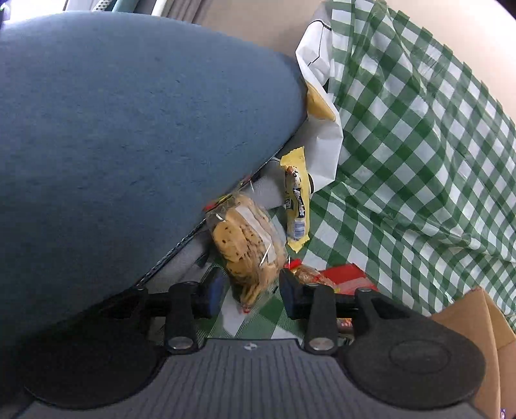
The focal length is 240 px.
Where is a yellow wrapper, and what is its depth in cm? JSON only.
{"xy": [292, 163], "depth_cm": 24.4}
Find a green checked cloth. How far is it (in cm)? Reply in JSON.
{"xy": [418, 205], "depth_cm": 39.1}
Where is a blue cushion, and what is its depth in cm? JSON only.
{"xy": [131, 120], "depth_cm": 7.7}
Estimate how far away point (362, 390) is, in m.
0.04
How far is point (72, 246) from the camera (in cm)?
6.6
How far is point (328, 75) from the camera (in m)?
0.31
